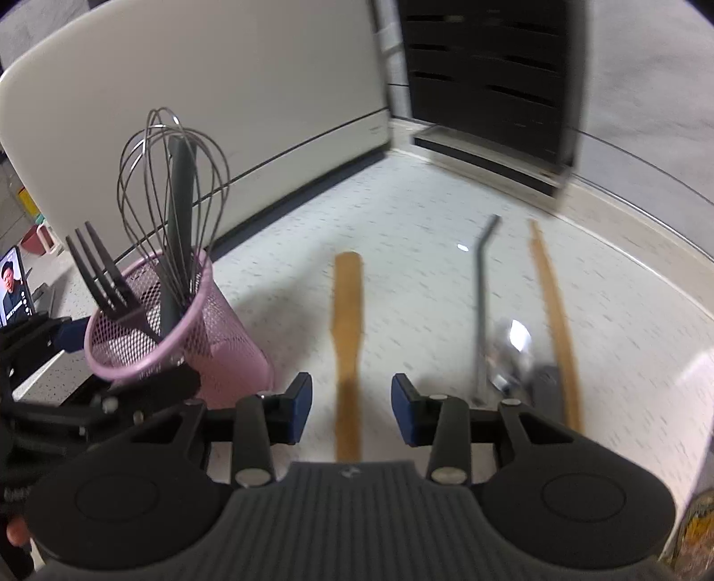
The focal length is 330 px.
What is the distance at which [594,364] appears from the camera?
178 millimetres

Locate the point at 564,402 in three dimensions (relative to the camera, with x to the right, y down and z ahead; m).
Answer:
(0.124, 0.059, 0.160)

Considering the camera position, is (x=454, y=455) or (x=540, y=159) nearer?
(x=454, y=455)

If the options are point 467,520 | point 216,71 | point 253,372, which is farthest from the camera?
point 216,71

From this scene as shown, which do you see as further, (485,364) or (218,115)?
(218,115)

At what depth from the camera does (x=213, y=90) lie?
0.223 meters

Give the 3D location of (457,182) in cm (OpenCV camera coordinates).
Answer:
(11.3, -12.7, 33.0)

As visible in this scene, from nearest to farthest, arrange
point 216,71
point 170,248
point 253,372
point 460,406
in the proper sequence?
1. point 460,406
2. point 170,248
3. point 253,372
4. point 216,71

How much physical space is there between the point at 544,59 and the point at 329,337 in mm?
255

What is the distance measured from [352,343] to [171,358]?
0.124 m

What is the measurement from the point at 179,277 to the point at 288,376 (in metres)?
0.103

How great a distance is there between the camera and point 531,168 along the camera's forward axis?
23.5 cm

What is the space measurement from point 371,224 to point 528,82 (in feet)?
0.624

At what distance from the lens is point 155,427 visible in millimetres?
68

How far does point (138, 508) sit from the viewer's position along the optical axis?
0.131 ft

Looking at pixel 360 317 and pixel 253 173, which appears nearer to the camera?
pixel 360 317

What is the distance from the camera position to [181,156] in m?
0.137

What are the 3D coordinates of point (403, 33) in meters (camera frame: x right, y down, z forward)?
(0.046, -0.238, 0.225)

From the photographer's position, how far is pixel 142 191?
0.759 ft

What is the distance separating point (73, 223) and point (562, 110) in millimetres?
386

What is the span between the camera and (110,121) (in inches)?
7.01

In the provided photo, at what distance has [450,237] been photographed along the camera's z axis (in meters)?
0.277

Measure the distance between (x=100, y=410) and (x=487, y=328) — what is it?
223mm
